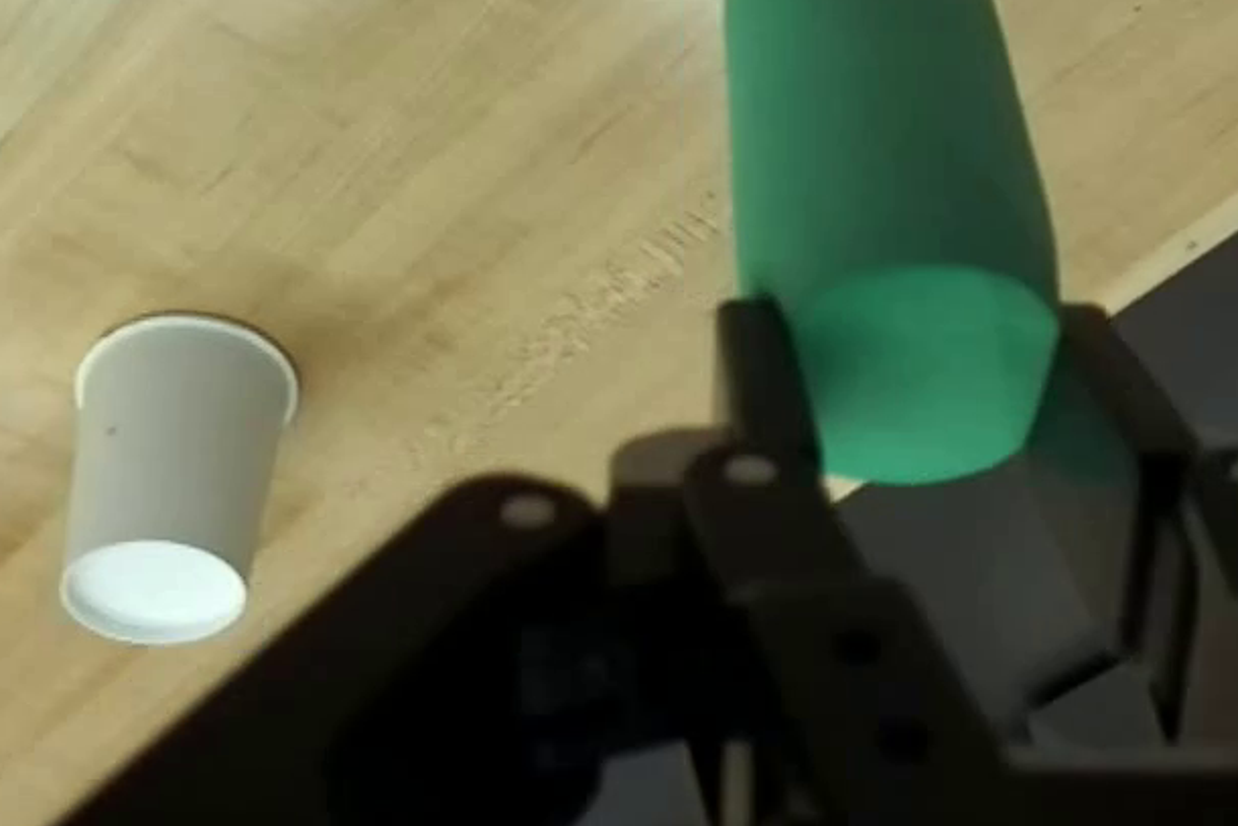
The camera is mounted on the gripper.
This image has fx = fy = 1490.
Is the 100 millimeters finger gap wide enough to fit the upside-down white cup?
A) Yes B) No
A
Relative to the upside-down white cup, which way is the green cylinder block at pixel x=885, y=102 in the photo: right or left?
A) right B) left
A
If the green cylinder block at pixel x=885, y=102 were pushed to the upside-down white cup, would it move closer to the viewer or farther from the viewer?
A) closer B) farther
B
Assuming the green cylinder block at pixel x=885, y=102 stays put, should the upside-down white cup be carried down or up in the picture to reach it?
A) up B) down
A
